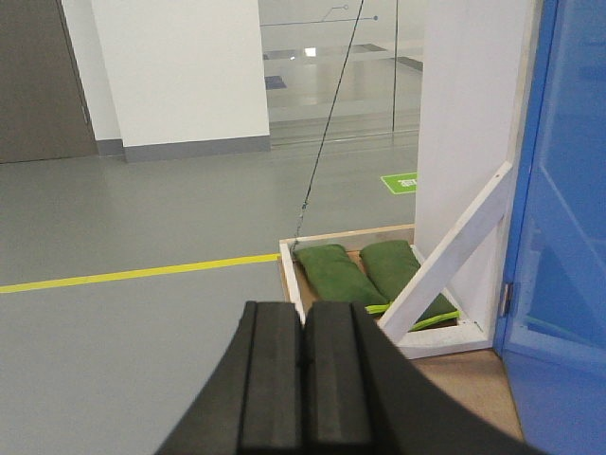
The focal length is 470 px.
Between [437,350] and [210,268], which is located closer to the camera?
[437,350]

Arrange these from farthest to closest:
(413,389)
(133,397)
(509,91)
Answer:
1. (133,397)
2. (509,91)
3. (413,389)

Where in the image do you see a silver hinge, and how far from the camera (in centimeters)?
(507, 299), 123.5 centimeters

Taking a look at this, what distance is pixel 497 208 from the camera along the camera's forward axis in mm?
1156

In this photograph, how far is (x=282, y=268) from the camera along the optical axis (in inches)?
72.74

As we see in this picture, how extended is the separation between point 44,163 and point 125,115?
0.748 metres

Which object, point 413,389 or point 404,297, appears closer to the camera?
point 413,389

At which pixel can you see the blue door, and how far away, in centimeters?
[568, 209], 93.7 centimeters

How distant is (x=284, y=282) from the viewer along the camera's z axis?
1.753 metres

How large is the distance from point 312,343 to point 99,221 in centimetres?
250.7

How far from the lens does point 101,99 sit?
3260mm

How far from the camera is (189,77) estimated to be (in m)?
3.041

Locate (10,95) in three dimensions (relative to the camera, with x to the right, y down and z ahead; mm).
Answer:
(-1963, -785, 3176)

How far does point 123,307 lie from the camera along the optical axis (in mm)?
1694

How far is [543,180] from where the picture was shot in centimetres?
102.5

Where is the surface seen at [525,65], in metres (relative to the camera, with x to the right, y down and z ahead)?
(0.485, -0.318, 1.028)

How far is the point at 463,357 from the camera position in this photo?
1328 millimetres

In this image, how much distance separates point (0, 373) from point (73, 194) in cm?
148.7

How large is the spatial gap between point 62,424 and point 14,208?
5.821 feet
